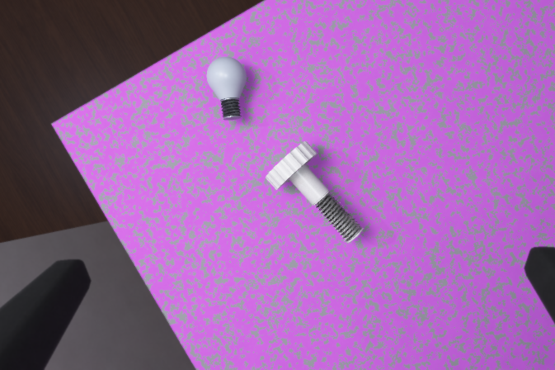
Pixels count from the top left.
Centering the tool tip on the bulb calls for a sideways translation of 6.8 cm left.
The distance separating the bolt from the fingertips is 26.4 cm.
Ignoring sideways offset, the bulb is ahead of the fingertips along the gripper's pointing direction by 28.1 cm.
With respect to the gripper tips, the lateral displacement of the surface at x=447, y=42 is 13.3 cm right.
